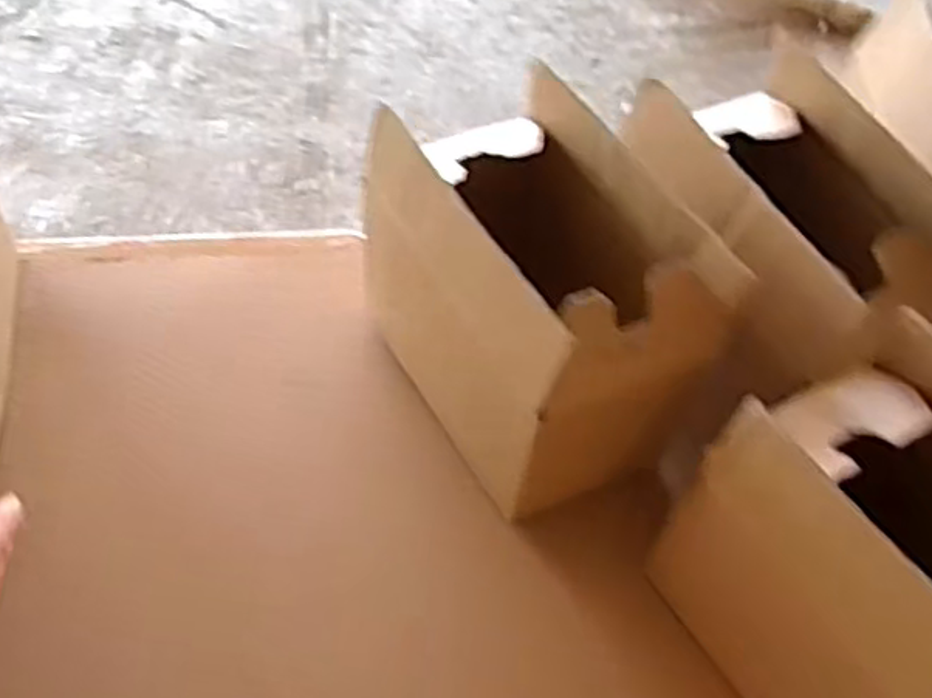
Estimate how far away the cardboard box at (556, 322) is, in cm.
63.9
